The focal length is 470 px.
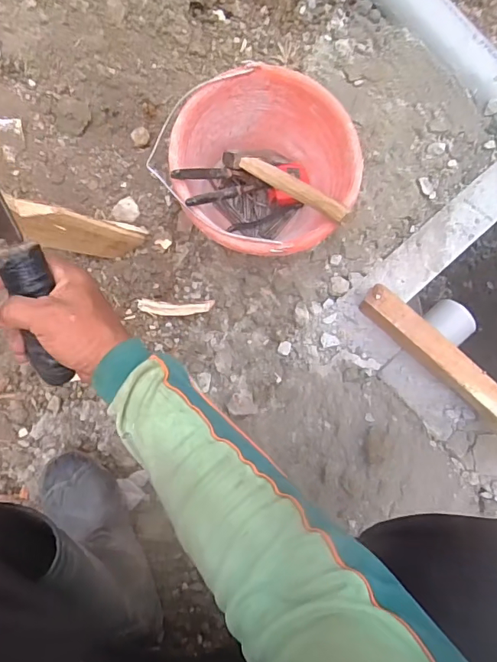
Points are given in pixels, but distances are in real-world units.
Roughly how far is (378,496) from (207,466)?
1.343 feet

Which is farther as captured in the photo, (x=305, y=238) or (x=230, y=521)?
(x=305, y=238)

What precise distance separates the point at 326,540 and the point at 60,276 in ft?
0.99

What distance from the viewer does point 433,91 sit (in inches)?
31.10

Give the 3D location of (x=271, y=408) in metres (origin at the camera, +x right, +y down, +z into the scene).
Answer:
(0.035, 0.117, 0.709)

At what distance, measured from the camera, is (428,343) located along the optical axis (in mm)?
653

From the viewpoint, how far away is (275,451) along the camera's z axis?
696 millimetres

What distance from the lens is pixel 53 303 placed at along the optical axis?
0.38 metres

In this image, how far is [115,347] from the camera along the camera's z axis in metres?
0.39

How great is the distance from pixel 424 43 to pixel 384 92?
109 millimetres

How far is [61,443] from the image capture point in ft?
2.22

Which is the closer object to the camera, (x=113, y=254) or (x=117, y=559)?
(x=117, y=559)

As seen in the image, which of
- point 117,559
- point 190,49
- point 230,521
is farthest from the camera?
point 190,49

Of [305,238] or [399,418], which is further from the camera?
[399,418]

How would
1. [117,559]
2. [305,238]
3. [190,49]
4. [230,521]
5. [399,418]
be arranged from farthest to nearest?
[190,49] → [399,418] → [305,238] → [117,559] → [230,521]

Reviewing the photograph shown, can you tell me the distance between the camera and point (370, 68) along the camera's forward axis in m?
0.80

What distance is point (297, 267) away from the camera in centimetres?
74.7

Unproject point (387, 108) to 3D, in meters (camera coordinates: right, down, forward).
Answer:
(0.232, -0.371, 0.788)

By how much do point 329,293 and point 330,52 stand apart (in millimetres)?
431

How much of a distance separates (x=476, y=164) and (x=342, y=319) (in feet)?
1.14

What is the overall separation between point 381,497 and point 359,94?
25.45 inches

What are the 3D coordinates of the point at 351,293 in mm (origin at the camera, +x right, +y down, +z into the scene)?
(161, -59, 737)

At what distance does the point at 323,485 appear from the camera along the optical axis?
27.06 inches
